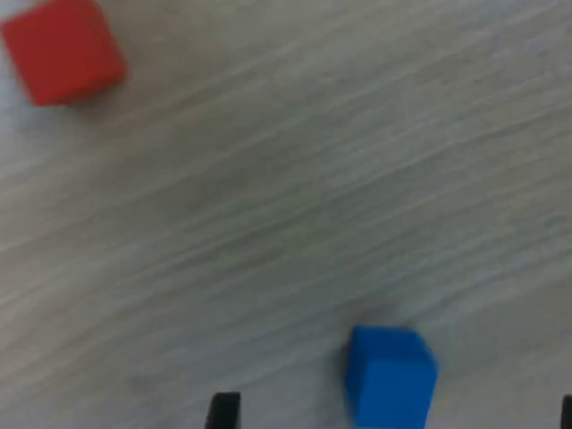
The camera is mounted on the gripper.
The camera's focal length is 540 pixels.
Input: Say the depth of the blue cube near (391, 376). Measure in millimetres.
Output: approximately 180 mm
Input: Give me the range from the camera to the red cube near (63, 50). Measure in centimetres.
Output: approximately 15.9 cm
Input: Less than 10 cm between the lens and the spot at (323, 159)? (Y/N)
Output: N
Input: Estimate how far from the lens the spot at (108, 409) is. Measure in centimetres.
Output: approximately 20.8 cm
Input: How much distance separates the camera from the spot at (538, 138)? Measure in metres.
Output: approximately 0.197 m
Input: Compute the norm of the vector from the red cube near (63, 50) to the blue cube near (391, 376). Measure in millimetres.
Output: approximately 142 mm
